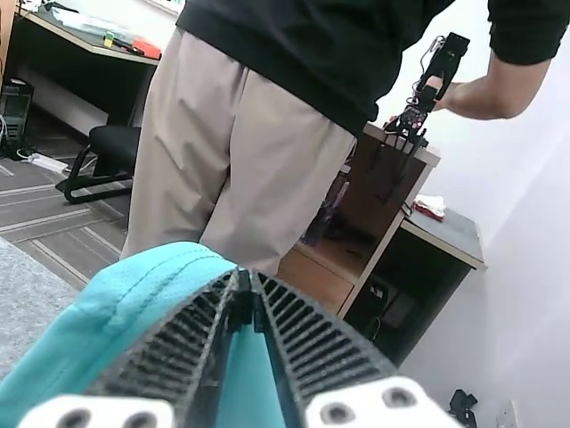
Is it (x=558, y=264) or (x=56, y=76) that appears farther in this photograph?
(x=56, y=76)

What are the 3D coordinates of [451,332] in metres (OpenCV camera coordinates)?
(0.455, 0.328, 1.075)

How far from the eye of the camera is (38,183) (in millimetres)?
1188

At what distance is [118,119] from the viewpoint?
4.541 feet

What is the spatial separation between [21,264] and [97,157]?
0.875m

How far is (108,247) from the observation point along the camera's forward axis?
106.4cm

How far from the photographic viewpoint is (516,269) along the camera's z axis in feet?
3.227

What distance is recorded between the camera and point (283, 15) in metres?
0.425

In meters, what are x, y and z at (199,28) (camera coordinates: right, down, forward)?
(-0.090, -0.204, 0.460)

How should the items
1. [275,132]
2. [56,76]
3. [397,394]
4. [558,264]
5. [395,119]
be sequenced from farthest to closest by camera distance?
[56,76] → [558,264] → [395,119] → [275,132] → [397,394]

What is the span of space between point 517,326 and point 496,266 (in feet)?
0.534

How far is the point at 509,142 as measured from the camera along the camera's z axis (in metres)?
0.952

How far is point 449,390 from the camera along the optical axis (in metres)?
1.121

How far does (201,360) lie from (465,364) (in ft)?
3.884

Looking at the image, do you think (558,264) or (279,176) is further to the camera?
(558,264)

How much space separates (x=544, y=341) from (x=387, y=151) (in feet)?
2.259

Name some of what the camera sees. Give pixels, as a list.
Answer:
- teal shirt (134, 303)

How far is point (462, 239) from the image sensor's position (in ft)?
2.736
